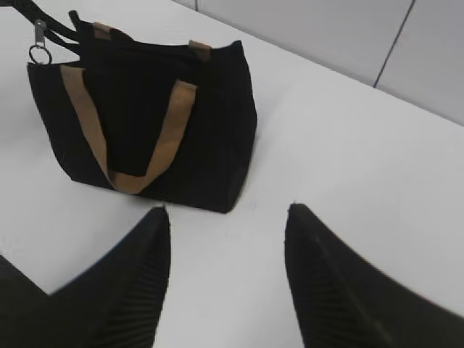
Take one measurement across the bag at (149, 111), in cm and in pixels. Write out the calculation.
Real span ≈ 28.9 cm
Edge pixels: (31, 88), (255, 132)
Apparent span = √((255 − 31)² + (132 − 88)²) = 228 px
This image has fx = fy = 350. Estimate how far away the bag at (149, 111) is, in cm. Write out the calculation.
Distance from the camera = focal length × real span / apparent span = 350 × 28.9 / 228 = 44.4 cm
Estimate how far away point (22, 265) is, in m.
0.462
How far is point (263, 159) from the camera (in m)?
0.548
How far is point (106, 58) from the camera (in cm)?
38.7
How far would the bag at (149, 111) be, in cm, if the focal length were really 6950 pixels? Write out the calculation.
Distance from the camera = focal length × real span / apparent span = 6950 × 28.9 / 228 = 880.9 cm
